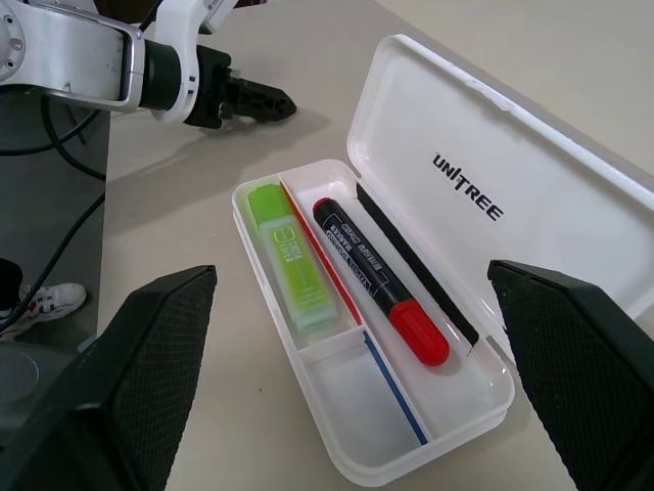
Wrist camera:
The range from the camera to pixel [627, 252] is 0.138 m.
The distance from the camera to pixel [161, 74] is 0.259 m.
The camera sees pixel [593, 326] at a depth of 0.065 m.
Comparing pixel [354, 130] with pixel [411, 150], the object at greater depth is pixel [354, 130].
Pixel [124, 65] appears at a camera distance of 0.246 m.
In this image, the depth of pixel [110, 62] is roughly 0.240 m.
